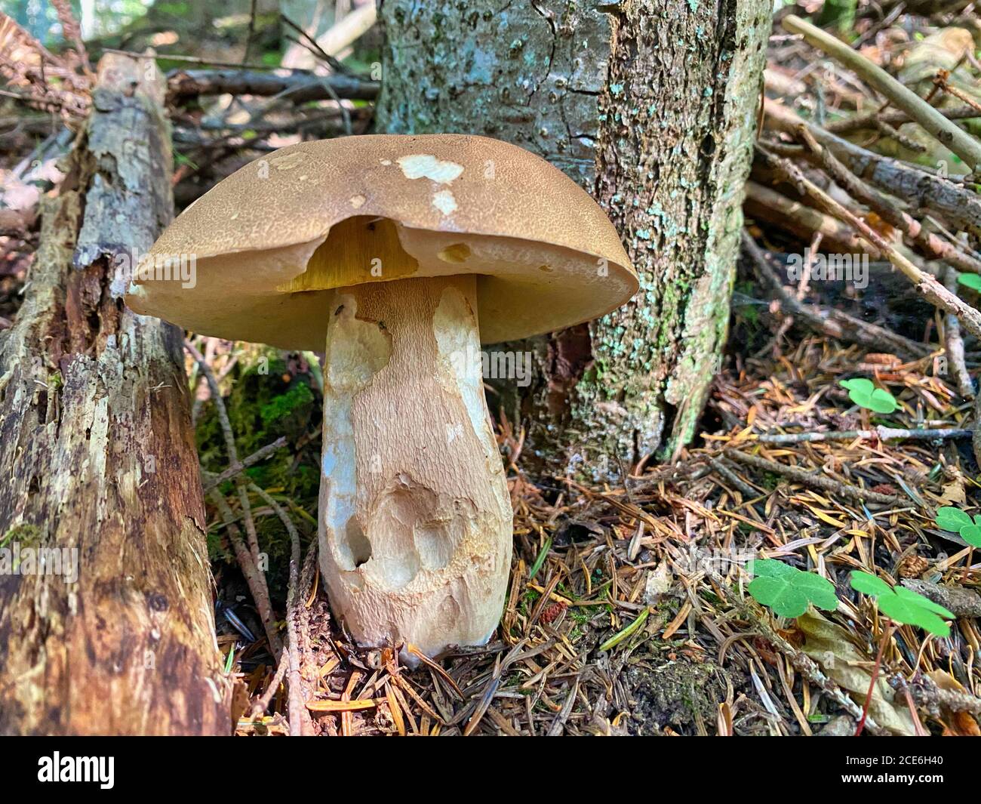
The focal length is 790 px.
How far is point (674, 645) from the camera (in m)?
0.22
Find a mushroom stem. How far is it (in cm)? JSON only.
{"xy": [411, 467], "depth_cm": 22.9}
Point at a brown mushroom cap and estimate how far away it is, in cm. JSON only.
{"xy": [412, 201], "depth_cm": 19.0}
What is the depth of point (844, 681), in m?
0.21
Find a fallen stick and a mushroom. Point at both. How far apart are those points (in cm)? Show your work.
Fallen stick: pixel (863, 435), depth ~ 28.6 cm
Mushroom: pixel (398, 343), depth ~ 23.4 cm
Difference in the image plane ~ 16.5 cm
Depth difference = 28.6 - 23.4 = 5.2 cm
Distance = sqrt(difference in the image plane**2 + depth difference**2) = sqrt(16.5**2 + 5.2**2) = 17.3 cm
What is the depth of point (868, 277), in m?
0.35
